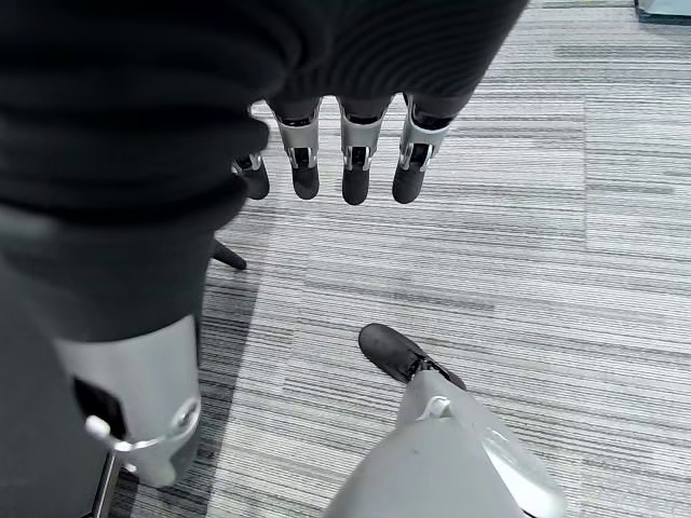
**What's the depth of the spot at (186, 334) in this frame, in mm?**
77

**the depth at the spot at (212, 360), in mm?**
631

**what is distance between the spot at (172, 39) and the spot at (212, 360)
In mm, please.**
644

